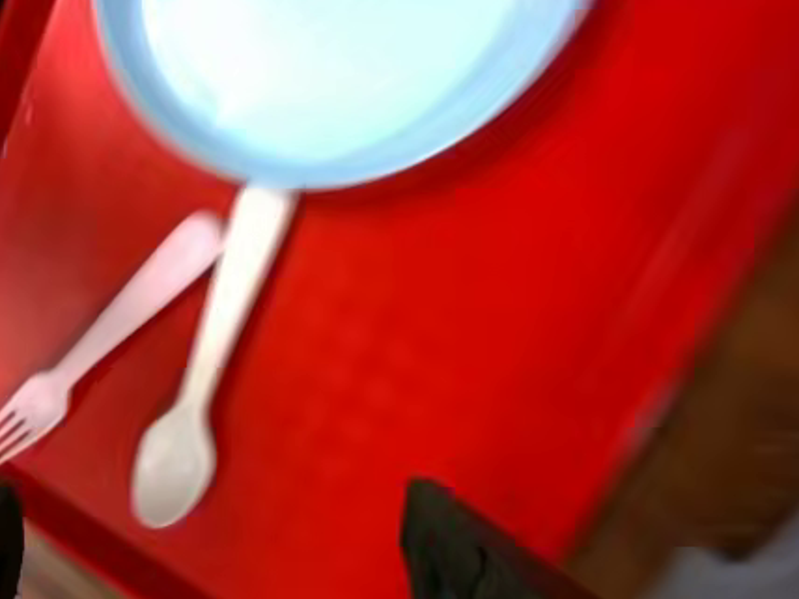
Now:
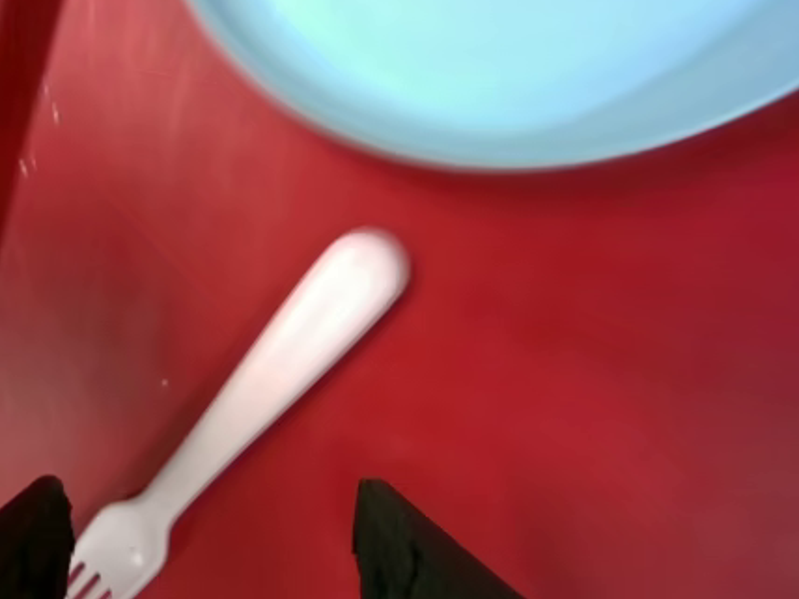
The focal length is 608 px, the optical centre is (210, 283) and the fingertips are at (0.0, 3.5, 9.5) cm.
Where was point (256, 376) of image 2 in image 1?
[129, 299]
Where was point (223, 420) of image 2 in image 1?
[107, 324]
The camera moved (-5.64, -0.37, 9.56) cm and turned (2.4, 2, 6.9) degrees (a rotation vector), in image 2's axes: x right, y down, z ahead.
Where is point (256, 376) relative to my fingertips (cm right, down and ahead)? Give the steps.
In image 1: (129, 299)
Lens distortion: small
Corrected for the turn = (129, 299) rotated by (-2.4, -2, -6.9) degrees = (111, 336)
Parallax in x = 111 - 256 = -145 px
Pixels from centre = 111 - 210 = -99 px
Depth = (focal length × move right - pixels from centre × move ahead) / parallax = (608 × (-5.64) - (-99) × 9.56) / (-145) = (-3429.12 - (-946.44)) / (-145) = -2482.68 / (-145) = 17.1 cm
Right of the camera = (x - centre x) × depth / focal length = (256 - 210) × 17.1 / 608 = 1.3 cm
Down from the camera = (y - centre y) × depth / focal length = (376 - 283) × 17.1 / 608 = 2.6 cm
From the fingertips = (right, down, depth) - fingertips = (1.3, 2.6, 17.1) - (0.0, 3.5, 9.5) = (1.3, -0.9, 7.6) cm
Between the fingers? no
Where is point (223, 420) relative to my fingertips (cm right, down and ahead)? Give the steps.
In image 1: (107, 324)
Lens distortion: small
Corrected for the turn = (107, 324) rotated by (-2.4, -2, -6.9) degrees = (92, 363)
Parallax in x = 92 - 223 = -131 px
Pixels from centre = 92 - 210 = -118 px
Depth = (focal length × move right - pixels from centre × move ahead) / parallax = (608 × (-5.64) - (-118) × 9.56) / (-131) = (-3429.12 - (-1128.08)) / (-131) = -2301.04 / (-131) = 17.6 cm
Right of the camera = (x - centre x) × depth / focal length = (223 - 210) × 17.6 / 608 = 0.4 cm
Down from the camera = (y - centre y) × depth / focal length = (420 - 283) × 17.6 / 608 = 4.0 cm
From the fingertips = (right, down, depth) - fingertips = (0.4, 4.0, 17.6) - (0.0, 3.5, 9.5) = (0.4, 0.5, 8.1) cm
Between the fingers? no
